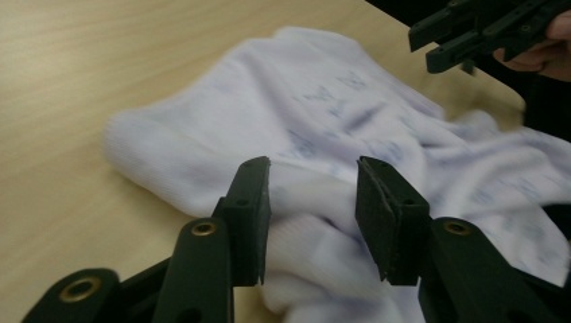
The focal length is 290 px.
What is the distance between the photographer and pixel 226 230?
0.069m

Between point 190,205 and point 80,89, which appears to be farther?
point 80,89

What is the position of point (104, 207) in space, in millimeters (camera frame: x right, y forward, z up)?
(-97, 156, -25)

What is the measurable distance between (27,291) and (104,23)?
215 mm

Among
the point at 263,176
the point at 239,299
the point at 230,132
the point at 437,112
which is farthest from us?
the point at 437,112

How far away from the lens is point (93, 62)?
21.5 cm

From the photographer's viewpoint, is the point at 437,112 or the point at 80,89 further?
the point at 437,112

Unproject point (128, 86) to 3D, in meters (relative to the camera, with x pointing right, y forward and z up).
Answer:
(-0.114, 0.211, 0.055)

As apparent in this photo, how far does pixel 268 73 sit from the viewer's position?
0.774ft

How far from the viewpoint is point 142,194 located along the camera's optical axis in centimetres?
16.6

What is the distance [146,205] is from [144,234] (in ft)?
0.058

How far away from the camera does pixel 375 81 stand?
0.292 meters

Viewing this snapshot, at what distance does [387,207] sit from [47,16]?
0.294 meters

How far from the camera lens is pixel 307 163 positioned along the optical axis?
0.189m

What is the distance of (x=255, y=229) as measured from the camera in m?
0.073

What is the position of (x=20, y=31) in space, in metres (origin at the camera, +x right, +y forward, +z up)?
(-0.194, 0.213, 0.095)

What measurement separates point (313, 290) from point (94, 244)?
0.110m

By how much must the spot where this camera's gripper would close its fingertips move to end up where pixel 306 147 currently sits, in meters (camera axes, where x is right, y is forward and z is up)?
(0.004, 0.086, 0.017)

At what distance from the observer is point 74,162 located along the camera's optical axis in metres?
0.166

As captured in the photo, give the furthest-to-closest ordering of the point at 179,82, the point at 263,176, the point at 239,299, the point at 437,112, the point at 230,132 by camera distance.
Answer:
1. the point at 437,112
2. the point at 179,82
3. the point at 230,132
4. the point at 239,299
5. the point at 263,176

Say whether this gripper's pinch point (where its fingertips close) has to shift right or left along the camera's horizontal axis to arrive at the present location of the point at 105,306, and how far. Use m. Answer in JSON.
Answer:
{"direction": "left", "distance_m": 0.042}

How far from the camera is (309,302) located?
4.49 inches

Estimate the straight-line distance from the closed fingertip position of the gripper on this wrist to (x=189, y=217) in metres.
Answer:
0.087

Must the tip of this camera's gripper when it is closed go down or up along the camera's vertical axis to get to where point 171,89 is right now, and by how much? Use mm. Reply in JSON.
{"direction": "up", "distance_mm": 63}

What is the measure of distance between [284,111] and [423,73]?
0.776 ft

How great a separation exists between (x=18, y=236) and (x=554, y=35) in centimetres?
36.5

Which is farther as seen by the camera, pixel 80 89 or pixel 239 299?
pixel 80 89
